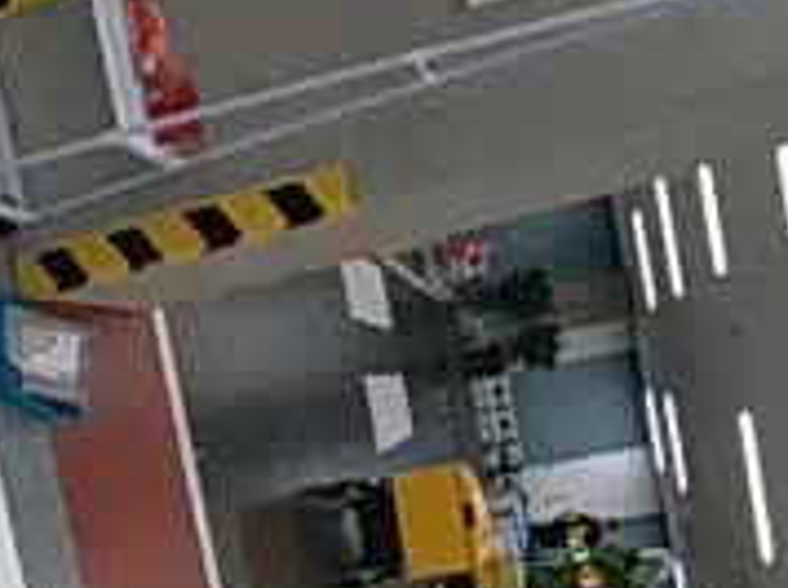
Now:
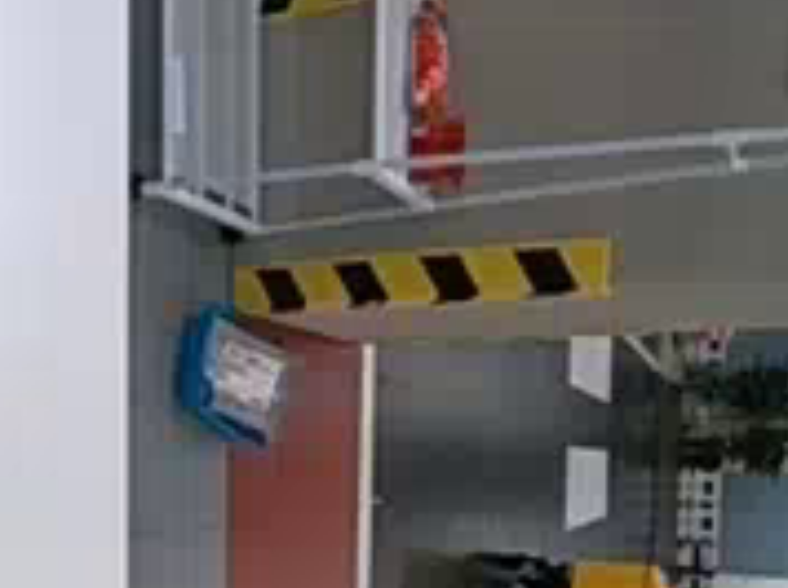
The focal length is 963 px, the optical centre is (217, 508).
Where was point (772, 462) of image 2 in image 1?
[547, 356]
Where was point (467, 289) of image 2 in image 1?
[230, 234]
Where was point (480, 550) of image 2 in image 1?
[305, 484]
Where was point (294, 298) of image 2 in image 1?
[77, 275]
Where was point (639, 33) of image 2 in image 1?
out of view
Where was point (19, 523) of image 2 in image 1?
out of view
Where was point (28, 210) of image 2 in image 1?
out of view
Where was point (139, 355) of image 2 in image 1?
out of view
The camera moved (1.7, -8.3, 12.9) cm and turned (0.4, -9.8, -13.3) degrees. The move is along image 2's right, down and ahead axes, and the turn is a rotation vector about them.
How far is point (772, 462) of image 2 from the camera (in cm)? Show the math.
Match in image 1: (547, 356)
Lens distortion: small
Corrected for the turn = (547, 356) rotated by (-0.4, 9.8, 13.3) degrees = (771, 457)
Shift in y = 457 - 462 = -5 px, too small to triangulate
Depth ≈ 1238.7 cm
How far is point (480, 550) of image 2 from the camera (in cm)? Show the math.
Match in image 1: (305, 484)
Lens distortion: small
Corrected for the turn = (305, 484) rotated by (-0.4, 9.8, 13.3) degrees = (476, 531)
Shift in y = 531 - 550 = -19 px
Pixels from centre = 531 - 508 = 23 px
Depth = (focal length · move down - pixels from centre · move ahead) / shift = (963 · (-8.3) - 23 · 12.9) / (-19) = (-7992.9 - 296.7) / (-19) = -8289.6 / (-19) = 436.3 cm
